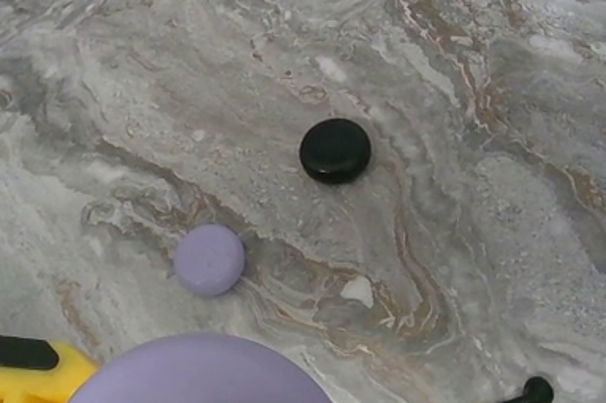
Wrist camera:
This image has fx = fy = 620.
Q: If the lilac disc seen at column 209, row 261 were turned to face away from the black disc seen at column 336, row 150, which way would it face in the image, left or right?
A: left
Q: If x increases rightward in the image, is the image x of the black disc seen at column 336, row 150 minus the image x of the lilac disc seen at column 209, row 261 negative or positive?
A: positive
Q: With scissors working down from the picture's top, which of the lilac disc seen at column 209, row 261 or the black disc seen at column 336, row 150 do they reach first?
A: the black disc
